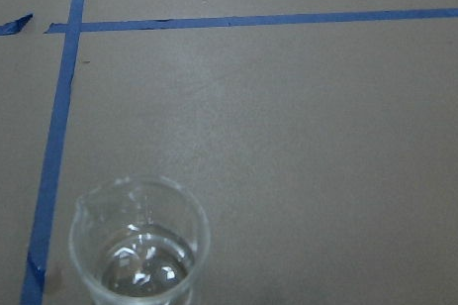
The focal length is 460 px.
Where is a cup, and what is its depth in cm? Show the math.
Position in the image: (139, 230)
Edge pixels: (70, 254), (207, 254)
Apparent size = 207 − 70 = 137 px
Physical size ≈ 6.5 cm
Depth = focal length × physical size / apparent size = 460 × 6.5 / 137 = 21.8 cm
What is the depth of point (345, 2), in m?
0.349
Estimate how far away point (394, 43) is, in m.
0.317
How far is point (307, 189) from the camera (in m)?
0.241
